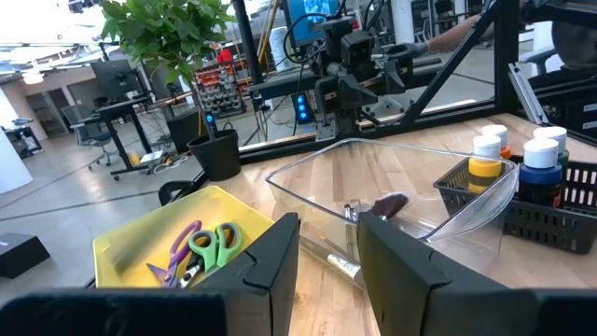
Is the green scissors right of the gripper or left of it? left
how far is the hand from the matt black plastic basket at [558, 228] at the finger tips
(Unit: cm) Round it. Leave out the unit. 29
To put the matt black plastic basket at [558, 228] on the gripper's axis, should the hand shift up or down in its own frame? down
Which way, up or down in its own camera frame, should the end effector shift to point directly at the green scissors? down
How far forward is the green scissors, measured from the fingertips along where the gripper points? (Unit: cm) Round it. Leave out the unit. 26
